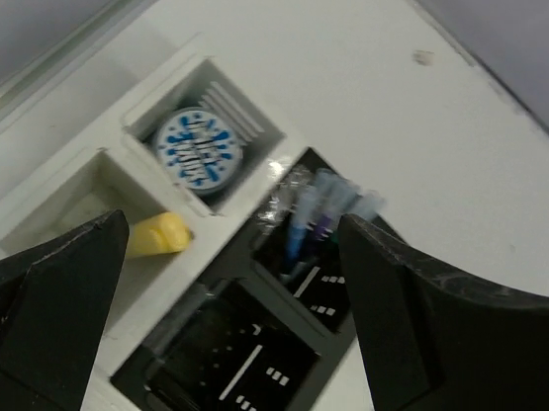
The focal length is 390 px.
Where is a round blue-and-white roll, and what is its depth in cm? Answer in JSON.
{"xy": [195, 146], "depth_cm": 27.7}
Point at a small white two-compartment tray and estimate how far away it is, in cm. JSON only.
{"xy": [124, 139], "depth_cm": 22.7}
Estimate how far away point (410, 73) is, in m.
0.485
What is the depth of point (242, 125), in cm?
28.5
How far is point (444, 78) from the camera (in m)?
0.502
